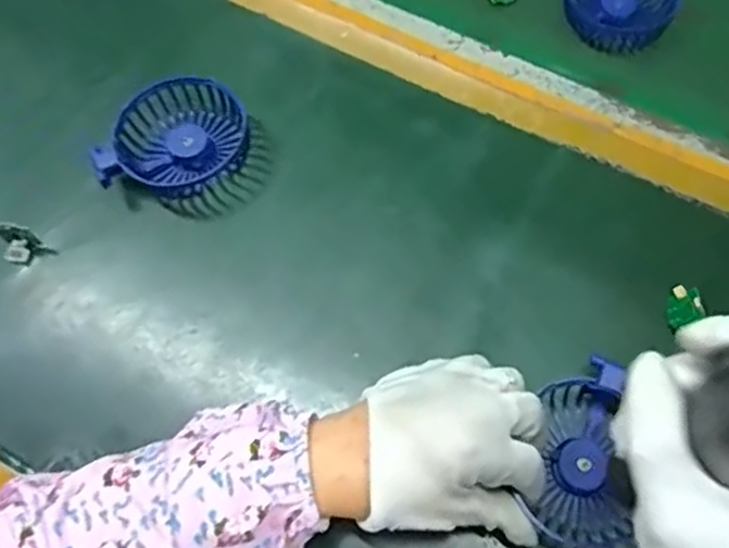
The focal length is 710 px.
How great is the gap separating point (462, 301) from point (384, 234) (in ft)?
0.23

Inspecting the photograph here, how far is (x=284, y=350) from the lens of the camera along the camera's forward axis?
0.47 m

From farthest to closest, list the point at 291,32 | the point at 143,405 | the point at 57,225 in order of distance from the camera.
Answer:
the point at 291,32 → the point at 57,225 → the point at 143,405

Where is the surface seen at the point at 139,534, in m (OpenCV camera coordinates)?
(-0.107, 0.125, 0.376)

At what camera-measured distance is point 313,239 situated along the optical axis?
1.625ft

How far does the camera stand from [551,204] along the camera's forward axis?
48.2 centimetres

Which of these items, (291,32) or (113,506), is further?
(291,32)

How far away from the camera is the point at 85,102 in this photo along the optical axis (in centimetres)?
55.1

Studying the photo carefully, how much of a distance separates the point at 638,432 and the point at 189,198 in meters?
0.36

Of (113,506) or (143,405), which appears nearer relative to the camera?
(113,506)

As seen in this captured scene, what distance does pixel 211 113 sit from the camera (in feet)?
1.71

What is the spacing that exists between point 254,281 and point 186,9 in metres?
0.24

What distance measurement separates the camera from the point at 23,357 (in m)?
0.48

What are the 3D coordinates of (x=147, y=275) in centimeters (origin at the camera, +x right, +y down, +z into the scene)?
(-14.1, -0.1, 49.6)

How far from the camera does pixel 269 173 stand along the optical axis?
522 millimetres

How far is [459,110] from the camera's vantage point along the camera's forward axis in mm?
520

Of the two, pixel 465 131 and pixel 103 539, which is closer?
pixel 103 539

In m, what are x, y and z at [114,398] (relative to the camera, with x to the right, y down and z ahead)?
(-0.149, 0.074, 0.465)

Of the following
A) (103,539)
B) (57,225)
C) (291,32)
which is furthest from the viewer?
(291,32)

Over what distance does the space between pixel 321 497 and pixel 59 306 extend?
229 mm

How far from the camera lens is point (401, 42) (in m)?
0.55

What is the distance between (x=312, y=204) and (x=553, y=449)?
22.8 cm

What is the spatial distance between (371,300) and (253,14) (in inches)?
10.28
